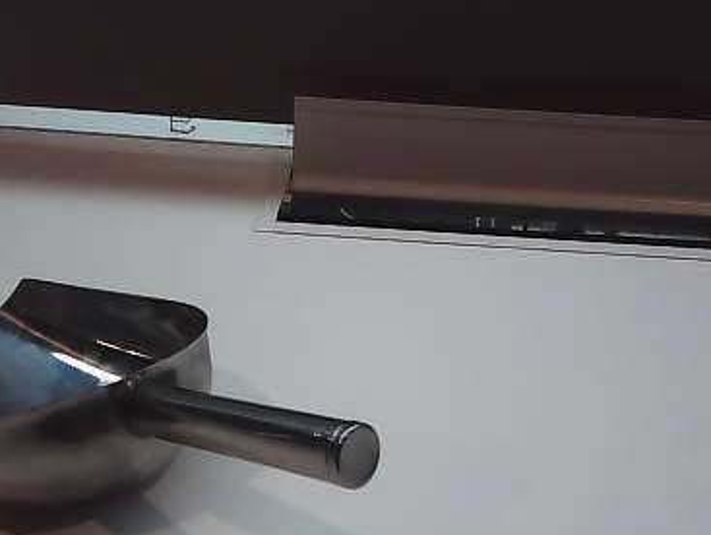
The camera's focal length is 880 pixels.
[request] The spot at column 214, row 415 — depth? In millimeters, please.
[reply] 274 millimeters.
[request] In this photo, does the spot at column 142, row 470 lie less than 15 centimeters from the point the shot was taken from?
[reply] No.
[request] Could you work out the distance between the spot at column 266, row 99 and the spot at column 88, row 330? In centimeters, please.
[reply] 30.1 centimeters.
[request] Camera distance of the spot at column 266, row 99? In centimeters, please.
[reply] 65.9 centimeters.
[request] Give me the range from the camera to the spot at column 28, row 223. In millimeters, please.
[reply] 550 millimeters.
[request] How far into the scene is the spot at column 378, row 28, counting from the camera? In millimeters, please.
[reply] 627 millimeters.
